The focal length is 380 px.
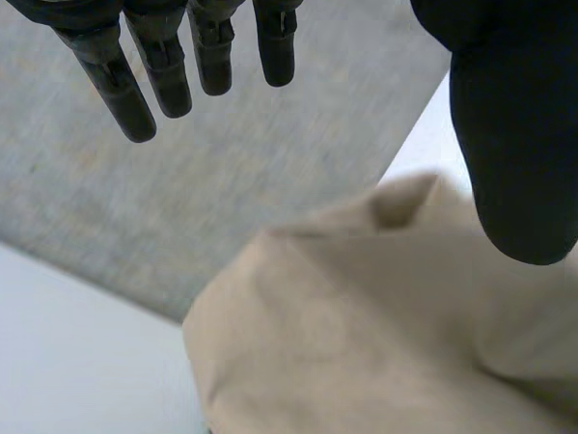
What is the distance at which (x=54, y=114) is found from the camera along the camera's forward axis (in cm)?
53.8

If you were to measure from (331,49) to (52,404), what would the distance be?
62.3 centimetres

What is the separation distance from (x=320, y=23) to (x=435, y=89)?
0.213 metres

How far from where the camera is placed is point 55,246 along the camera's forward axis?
57.4cm

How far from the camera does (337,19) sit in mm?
573

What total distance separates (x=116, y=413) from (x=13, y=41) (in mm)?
520

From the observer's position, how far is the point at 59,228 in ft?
1.868

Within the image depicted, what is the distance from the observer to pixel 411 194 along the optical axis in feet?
0.898

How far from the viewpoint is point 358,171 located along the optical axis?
625 mm

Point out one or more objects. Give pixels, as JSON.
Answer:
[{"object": "beige cloth", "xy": [382, 347]}]

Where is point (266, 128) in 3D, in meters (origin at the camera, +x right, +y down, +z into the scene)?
(-0.034, -0.136, 0.588)

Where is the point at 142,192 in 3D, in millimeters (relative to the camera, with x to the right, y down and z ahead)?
(-224, -38, 578)

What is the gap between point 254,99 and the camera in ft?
1.894

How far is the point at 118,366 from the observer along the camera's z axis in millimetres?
534

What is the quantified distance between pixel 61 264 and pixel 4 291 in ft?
0.259
